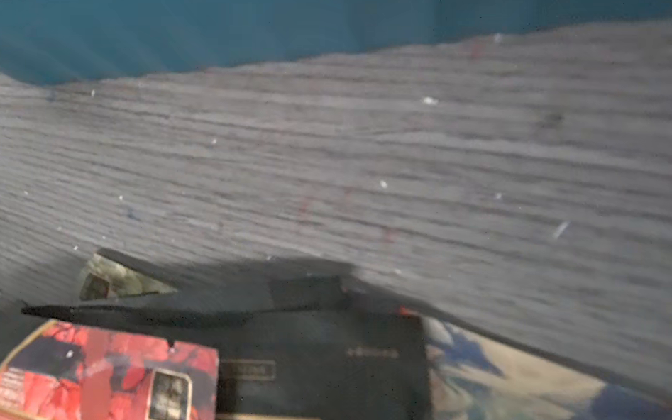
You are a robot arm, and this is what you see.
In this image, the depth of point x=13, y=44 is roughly 11.5 cm.
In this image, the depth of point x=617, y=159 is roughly 10.8 cm.
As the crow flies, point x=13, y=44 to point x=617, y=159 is 13.9 cm.
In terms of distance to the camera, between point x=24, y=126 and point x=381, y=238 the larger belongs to point x=24, y=126.
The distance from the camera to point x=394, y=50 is 12.2 cm.
